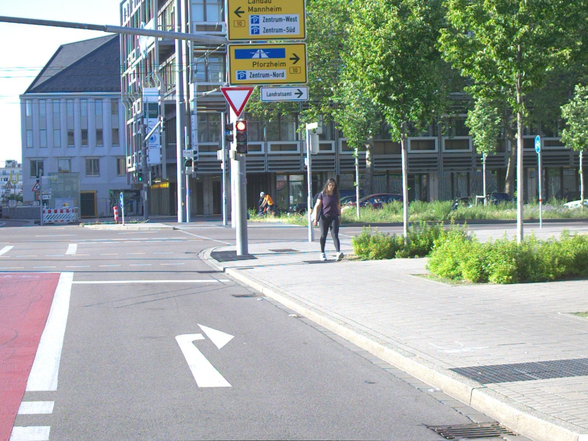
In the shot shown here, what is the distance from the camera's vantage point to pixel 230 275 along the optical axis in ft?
79.6

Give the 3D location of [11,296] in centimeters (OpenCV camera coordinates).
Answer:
(-434, 116, 1930)

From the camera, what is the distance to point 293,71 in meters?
30.4

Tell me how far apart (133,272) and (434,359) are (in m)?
14.8

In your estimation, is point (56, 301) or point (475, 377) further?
point (56, 301)

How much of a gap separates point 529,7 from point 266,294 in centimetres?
592

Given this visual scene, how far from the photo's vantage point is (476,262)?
19.2 meters

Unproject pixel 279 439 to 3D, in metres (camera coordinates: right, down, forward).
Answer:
(-0.09, 1.39, 8.05)

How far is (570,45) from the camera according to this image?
755 inches

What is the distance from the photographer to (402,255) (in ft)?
85.0

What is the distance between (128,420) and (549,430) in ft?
9.50

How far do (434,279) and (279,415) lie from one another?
12.0m

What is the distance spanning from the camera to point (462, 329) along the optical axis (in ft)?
43.7

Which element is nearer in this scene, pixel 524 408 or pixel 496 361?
pixel 524 408

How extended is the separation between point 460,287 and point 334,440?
10.7m

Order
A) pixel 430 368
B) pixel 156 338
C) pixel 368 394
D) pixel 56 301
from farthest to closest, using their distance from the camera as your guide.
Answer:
pixel 56 301 > pixel 156 338 > pixel 430 368 > pixel 368 394

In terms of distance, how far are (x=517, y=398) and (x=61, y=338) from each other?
6.38 meters

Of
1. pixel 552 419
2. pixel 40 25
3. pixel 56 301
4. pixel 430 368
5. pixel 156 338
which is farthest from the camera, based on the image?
pixel 40 25

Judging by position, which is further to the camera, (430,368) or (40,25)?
(40,25)

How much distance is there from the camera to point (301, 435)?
825cm

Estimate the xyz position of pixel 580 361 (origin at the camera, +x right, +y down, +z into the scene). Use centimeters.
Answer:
(241, 118, 1067)

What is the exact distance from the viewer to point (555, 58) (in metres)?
19.8

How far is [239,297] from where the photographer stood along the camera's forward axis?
19511 mm
